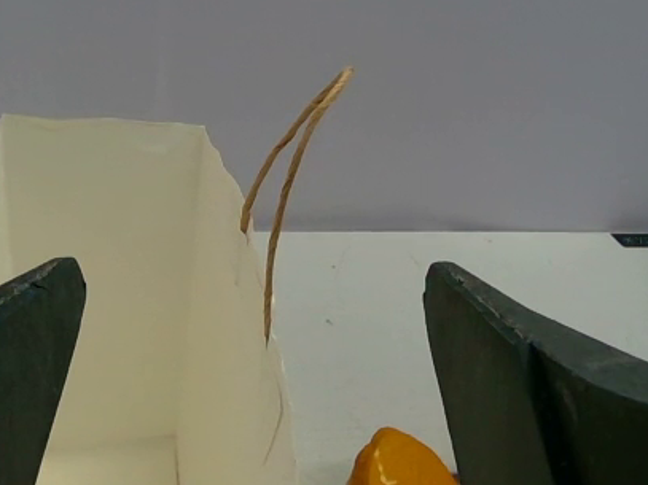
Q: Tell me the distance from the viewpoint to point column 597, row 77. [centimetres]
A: 79.3 cm
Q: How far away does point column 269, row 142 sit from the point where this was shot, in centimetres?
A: 73.9 cm
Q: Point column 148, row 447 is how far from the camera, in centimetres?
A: 52.7 cm
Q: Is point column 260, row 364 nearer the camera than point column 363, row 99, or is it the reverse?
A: point column 260, row 364
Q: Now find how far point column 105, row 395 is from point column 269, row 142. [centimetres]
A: 36.7 cm
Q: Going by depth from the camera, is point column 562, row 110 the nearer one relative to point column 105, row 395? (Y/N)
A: N
